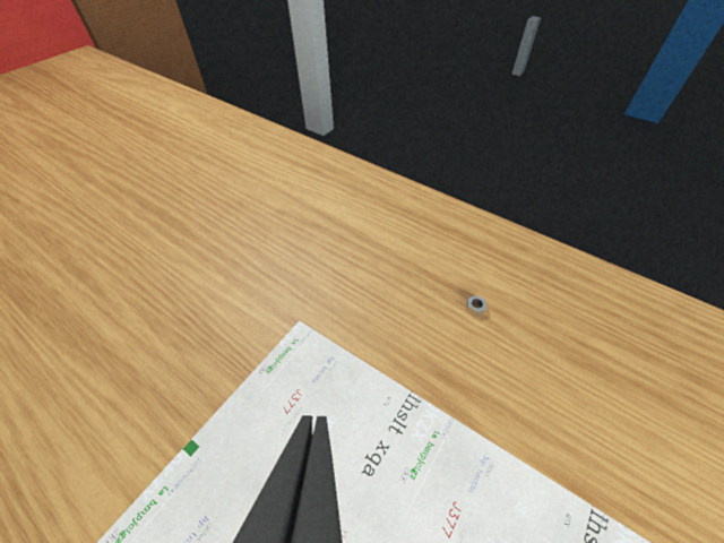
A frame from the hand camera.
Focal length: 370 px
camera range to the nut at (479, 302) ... 34cm
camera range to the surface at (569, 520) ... 24cm
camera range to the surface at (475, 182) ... 152cm
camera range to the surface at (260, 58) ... 235cm
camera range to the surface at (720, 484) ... 25cm
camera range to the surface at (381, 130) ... 178cm
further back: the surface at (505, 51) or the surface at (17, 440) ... the surface at (505, 51)
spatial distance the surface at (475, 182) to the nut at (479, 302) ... 129cm
